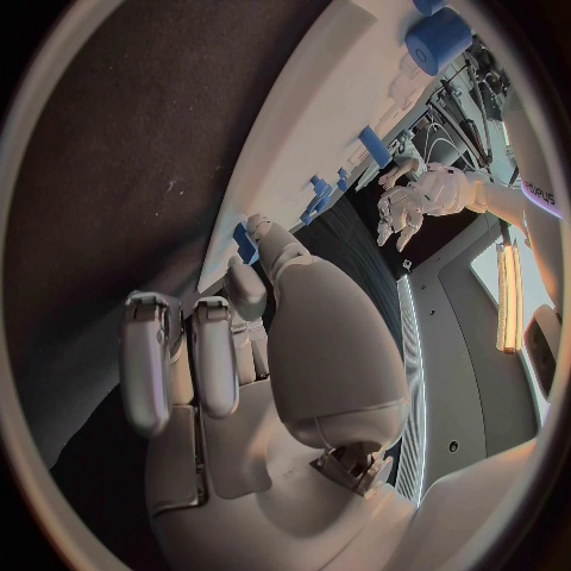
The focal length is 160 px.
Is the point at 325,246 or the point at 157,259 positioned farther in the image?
the point at 325,246

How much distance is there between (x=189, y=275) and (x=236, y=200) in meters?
0.08

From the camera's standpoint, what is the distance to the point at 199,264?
13.7 centimetres

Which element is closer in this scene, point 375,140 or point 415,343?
point 375,140

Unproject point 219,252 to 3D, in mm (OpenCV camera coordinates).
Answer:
(-59, -25, 146)

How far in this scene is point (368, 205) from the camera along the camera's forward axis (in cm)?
241.2

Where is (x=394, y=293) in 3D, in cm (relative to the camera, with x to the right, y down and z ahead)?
(187.5, 9.6, 227.6)

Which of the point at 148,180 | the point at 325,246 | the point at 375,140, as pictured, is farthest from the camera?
the point at 325,246

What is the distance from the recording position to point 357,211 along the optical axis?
252.7cm

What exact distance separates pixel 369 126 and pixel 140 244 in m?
0.20

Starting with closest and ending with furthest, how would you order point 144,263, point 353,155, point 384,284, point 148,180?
point 148,180 → point 144,263 → point 353,155 → point 384,284

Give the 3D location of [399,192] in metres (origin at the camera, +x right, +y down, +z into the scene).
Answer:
(0.295, -0.188, 0.311)

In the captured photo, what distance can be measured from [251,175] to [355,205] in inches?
116.37

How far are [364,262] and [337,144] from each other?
1.99m

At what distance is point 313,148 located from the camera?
0.09m

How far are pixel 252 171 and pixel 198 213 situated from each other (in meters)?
0.04

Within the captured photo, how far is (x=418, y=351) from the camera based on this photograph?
1.46 m

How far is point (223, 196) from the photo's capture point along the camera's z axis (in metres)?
0.09

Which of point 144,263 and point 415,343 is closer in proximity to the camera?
point 144,263

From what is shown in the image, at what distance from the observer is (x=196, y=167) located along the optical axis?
6.0cm

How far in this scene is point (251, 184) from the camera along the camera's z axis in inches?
3.20

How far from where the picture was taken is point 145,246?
2.62 inches

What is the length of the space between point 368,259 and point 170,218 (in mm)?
2259
